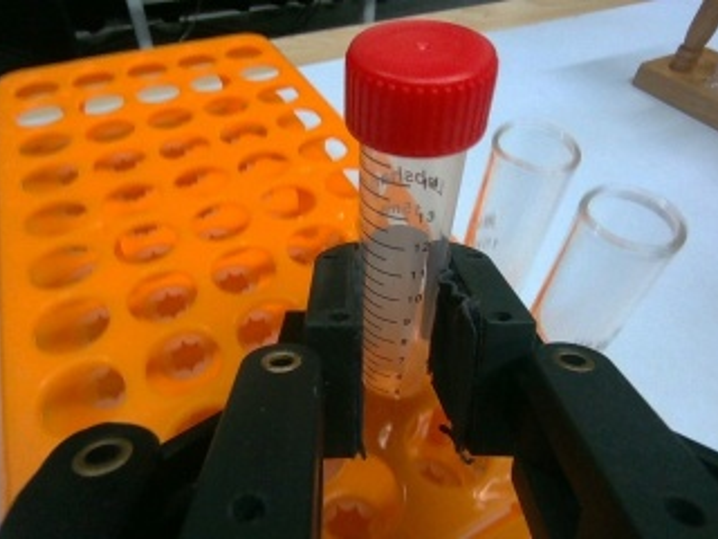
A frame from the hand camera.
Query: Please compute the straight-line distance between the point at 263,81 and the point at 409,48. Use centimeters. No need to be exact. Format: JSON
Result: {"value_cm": 17}
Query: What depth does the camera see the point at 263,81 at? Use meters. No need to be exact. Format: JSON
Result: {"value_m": 0.21}
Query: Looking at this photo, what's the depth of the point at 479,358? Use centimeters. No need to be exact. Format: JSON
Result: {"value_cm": 8}
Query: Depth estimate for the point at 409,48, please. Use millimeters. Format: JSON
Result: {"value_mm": 64}
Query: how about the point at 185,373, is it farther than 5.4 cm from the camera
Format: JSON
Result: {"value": true}
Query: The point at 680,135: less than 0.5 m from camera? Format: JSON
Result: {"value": true}
